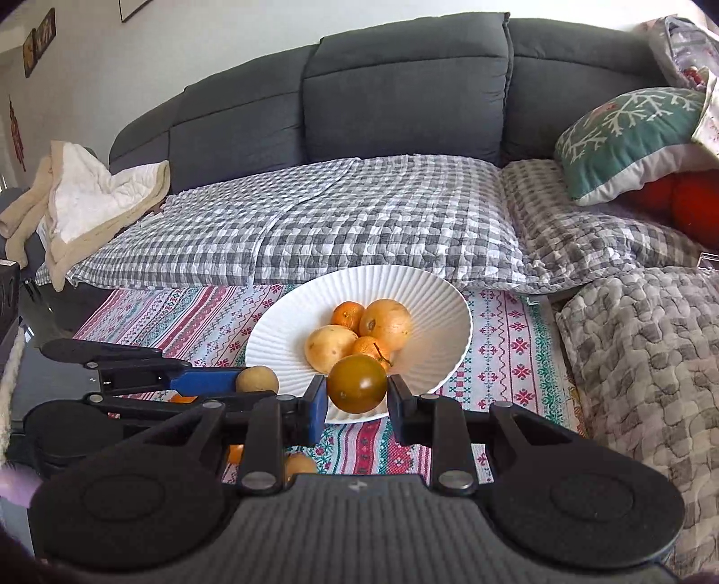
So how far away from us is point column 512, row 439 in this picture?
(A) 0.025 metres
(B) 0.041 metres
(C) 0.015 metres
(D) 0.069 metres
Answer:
(D)
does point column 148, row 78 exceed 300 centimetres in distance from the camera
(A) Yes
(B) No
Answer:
(B)
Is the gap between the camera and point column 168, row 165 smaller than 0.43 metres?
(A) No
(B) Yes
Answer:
(A)
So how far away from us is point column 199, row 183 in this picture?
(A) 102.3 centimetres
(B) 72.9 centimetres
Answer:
(A)
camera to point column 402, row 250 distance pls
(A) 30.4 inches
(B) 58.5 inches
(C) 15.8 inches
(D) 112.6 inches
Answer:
(C)
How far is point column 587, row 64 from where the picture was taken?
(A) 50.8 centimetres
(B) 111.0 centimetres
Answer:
(A)
